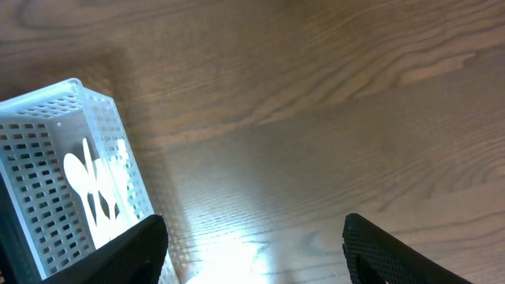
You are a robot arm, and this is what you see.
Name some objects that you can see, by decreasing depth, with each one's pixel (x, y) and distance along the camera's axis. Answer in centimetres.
1. white plastic spoon: [77, 177], 37.1 cm
2. white perforated plastic basket: [38, 128], 35.8 cm

